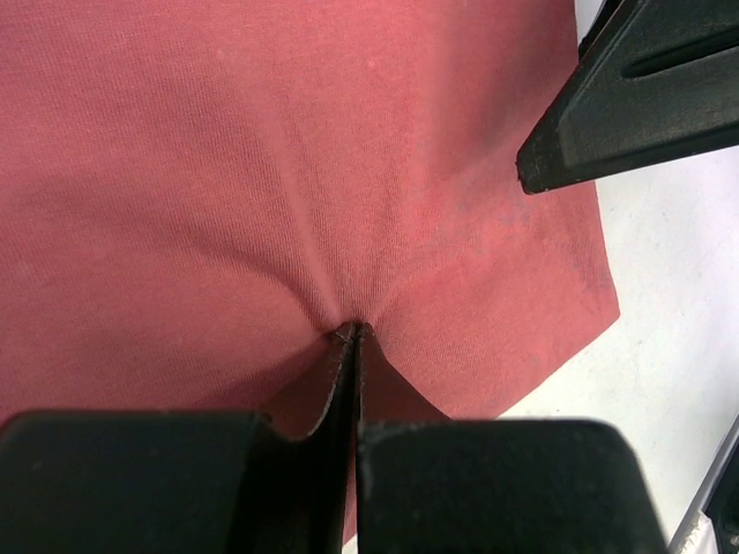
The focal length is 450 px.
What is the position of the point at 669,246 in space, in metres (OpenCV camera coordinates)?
(0.194, -0.023, 0.295)

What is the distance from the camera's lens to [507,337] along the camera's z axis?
0.172m

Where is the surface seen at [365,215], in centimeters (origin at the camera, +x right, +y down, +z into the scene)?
(-0.4, -2.0, 13.7)

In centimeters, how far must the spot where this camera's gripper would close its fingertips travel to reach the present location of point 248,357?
3.8

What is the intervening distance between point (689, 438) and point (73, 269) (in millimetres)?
413

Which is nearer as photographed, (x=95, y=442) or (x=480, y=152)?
(x=95, y=442)

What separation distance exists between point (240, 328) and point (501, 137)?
11.5cm

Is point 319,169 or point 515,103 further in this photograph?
point 515,103

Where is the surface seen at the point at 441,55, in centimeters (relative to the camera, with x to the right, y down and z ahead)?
(2.1, -7.5, 14.9)

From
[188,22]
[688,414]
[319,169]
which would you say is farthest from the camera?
[688,414]

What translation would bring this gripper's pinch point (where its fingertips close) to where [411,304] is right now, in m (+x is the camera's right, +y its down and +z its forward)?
(0.020, -0.017, 0.004)

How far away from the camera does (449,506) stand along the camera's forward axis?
3.0 centimetres

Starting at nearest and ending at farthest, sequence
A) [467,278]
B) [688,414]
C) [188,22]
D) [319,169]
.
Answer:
[188,22], [319,169], [467,278], [688,414]

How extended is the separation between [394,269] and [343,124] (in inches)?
1.84

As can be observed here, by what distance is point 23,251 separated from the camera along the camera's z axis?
0.307 feet

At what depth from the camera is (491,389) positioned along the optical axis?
172 mm

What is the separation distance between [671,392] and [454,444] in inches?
14.02

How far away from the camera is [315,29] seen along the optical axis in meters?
0.125

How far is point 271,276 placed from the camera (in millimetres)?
123

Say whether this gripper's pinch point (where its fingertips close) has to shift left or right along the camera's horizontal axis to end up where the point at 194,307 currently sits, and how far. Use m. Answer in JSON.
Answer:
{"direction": "left", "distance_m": 0.038}

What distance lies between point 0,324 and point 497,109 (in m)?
0.158

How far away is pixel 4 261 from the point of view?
9.2 cm

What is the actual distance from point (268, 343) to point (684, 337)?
321 millimetres

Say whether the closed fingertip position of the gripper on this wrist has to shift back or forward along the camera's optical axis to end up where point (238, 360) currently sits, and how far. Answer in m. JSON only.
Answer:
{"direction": "back", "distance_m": 0.028}

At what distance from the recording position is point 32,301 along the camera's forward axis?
9.5 centimetres

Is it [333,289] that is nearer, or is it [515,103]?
[333,289]

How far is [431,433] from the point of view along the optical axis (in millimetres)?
33
